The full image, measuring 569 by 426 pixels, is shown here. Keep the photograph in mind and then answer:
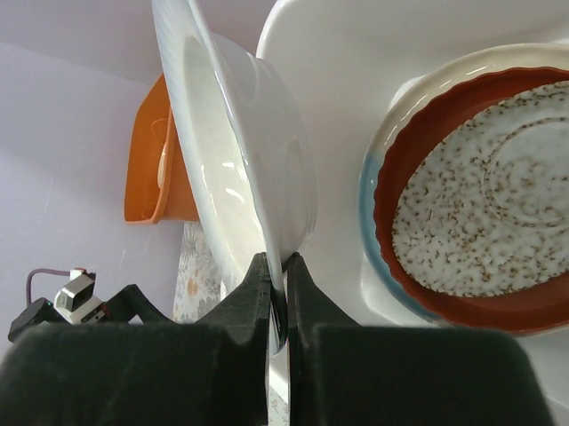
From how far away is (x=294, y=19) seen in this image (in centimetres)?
27.3

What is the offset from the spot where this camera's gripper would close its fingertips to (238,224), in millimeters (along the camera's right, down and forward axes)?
(-27, -15, 64)

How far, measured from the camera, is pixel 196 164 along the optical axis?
0.757ft

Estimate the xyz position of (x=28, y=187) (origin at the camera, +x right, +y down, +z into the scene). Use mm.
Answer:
(-597, -68, 806)

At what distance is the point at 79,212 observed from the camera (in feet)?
2.835

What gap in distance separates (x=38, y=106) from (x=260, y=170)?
0.905 meters

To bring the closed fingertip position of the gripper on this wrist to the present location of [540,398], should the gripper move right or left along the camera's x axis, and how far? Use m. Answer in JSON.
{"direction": "right", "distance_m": 0.024}

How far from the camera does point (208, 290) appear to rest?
0.775 meters

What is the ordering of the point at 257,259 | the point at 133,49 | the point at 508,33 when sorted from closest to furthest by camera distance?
the point at 257,259
the point at 508,33
the point at 133,49

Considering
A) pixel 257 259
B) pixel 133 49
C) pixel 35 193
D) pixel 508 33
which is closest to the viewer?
pixel 257 259

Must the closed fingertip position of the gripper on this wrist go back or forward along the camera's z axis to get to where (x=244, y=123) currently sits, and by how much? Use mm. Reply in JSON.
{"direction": "back", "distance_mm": 29}

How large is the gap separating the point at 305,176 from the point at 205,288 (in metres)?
0.679

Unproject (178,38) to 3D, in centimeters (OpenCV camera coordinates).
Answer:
(-5.5, -9.2, 17.9)

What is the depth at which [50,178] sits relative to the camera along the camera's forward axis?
0.824 meters

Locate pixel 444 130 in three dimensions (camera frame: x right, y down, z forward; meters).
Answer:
(0.120, -0.065, 0.262)

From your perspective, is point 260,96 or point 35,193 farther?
point 35,193

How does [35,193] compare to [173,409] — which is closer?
[173,409]

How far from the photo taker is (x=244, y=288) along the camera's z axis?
10.1 cm

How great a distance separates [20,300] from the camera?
2.697 ft

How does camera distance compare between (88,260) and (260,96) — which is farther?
(88,260)

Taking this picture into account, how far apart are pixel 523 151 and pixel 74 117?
0.921 m

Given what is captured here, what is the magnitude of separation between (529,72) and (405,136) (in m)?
0.089

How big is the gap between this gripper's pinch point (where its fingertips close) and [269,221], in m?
0.032

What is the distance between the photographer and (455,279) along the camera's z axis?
0.251m

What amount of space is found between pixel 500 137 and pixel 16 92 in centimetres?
94.6

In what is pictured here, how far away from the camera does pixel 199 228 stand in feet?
2.824
